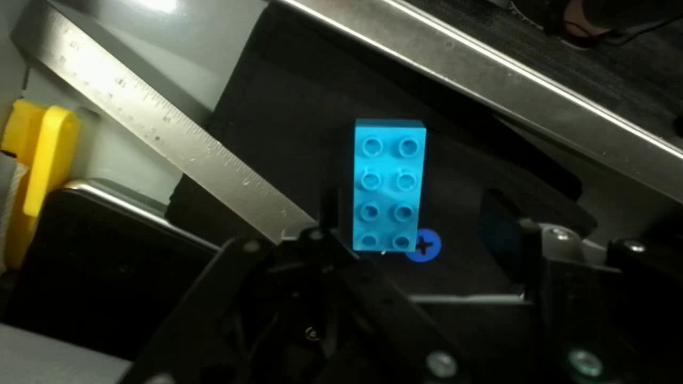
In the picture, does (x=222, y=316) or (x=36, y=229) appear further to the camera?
(x=36, y=229)

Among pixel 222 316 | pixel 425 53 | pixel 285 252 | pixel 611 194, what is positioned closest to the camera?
pixel 222 316

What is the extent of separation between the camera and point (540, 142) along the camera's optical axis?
0.753 feet

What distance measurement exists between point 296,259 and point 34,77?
200 millimetres

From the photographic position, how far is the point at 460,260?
0.746 feet

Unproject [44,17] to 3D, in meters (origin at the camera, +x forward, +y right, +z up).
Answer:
(0.192, -0.147, 0.086)

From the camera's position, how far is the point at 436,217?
221 millimetres

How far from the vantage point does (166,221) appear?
0.22 metres

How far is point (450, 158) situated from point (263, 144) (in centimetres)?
10.2

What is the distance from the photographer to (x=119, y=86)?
19.9 cm

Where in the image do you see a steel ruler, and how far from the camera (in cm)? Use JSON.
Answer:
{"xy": [160, 128], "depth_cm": 20.3}

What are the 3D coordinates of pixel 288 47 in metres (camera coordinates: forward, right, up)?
(0.201, -0.028, 0.075)

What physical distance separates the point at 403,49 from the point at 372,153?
0.173 feet

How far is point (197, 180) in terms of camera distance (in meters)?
0.21

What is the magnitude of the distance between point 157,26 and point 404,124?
0.480 feet

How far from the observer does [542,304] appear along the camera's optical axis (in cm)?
8.6

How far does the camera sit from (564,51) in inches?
38.77
